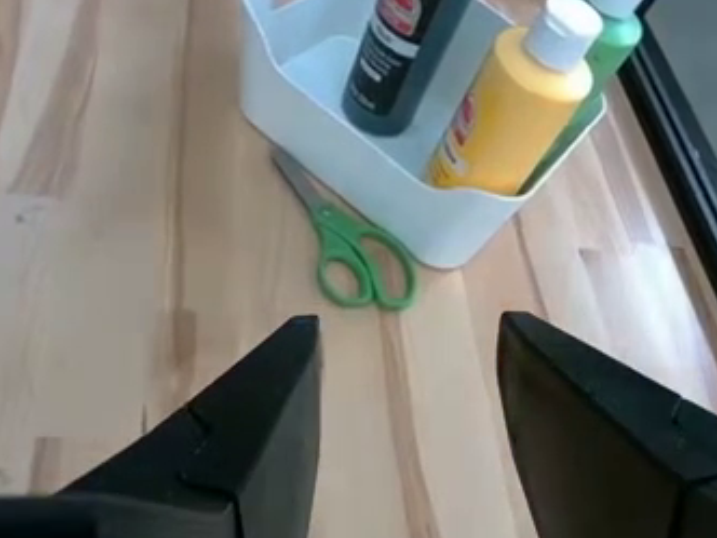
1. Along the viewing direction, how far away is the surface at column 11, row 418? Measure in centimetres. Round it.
Roughly 31 centimetres.
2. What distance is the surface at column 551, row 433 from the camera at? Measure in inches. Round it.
Roughly 4 inches.
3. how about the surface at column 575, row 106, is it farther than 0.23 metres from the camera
Yep.
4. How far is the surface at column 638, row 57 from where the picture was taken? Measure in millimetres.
Roughly 582 millimetres.
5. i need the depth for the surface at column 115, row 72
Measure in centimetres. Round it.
Roughly 43 centimetres.
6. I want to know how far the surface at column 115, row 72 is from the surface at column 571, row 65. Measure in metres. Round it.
Roughly 0.27 metres.
